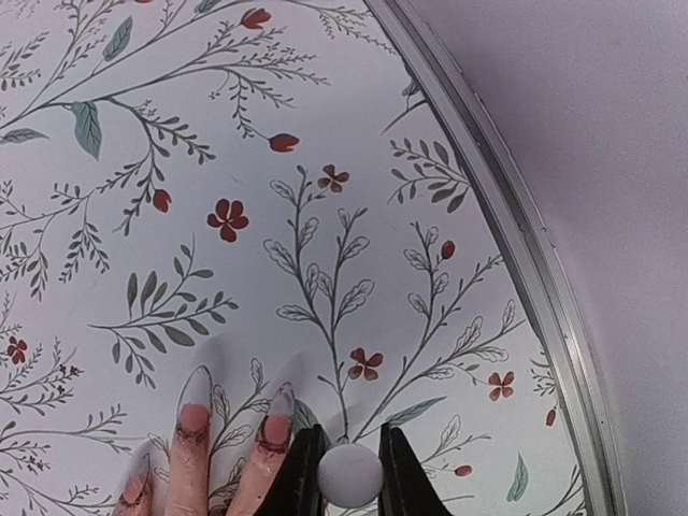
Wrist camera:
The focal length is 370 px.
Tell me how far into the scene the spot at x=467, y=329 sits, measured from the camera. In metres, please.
0.146 m
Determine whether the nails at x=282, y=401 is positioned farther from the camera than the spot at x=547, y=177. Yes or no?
No
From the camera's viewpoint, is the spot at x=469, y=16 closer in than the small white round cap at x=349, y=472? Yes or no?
No
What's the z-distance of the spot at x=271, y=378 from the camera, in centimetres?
13.6 cm
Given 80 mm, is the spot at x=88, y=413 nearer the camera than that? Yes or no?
No
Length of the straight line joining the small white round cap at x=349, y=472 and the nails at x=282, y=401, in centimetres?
6.0 cm
